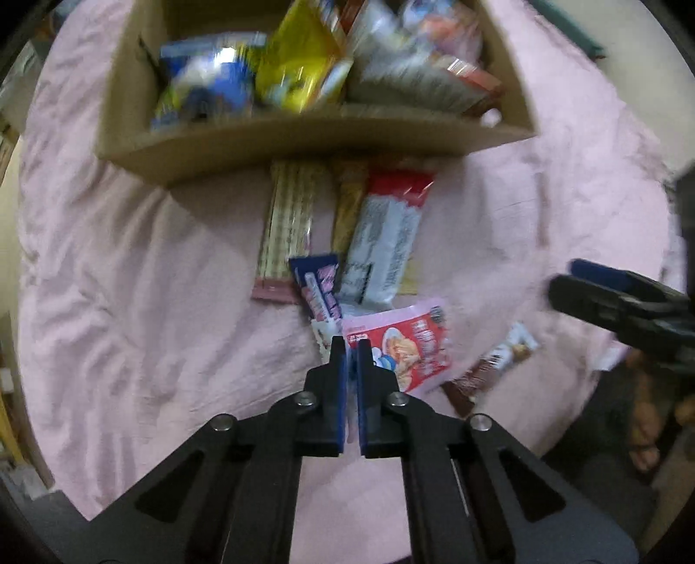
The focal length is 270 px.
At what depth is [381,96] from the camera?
138 mm

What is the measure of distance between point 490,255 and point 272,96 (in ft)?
0.665

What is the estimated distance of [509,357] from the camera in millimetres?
186

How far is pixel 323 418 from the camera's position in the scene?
71mm

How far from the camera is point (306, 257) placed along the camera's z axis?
164 mm

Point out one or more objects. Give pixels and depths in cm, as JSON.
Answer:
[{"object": "box", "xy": [304, 143], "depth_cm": 15.4}, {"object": "bed", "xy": [130, 304], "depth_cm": 14.1}, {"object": "pink snack packet", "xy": [404, 347], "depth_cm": 16.1}]

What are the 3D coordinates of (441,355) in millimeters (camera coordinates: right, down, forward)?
(65, 53, 174)

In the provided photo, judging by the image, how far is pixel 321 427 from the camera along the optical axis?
2.64 inches

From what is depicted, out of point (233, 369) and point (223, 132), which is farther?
point (233, 369)

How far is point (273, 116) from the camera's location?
108 mm

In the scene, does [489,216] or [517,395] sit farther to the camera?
[489,216]

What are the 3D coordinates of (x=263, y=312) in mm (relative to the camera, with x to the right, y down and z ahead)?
(-53, 21, 161)

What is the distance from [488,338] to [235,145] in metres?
0.221

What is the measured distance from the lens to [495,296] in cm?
19.6

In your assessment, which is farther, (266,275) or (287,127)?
(266,275)

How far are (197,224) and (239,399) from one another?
0.120 m

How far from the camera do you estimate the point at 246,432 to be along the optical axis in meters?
0.063

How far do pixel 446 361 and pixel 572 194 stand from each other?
0.292 meters
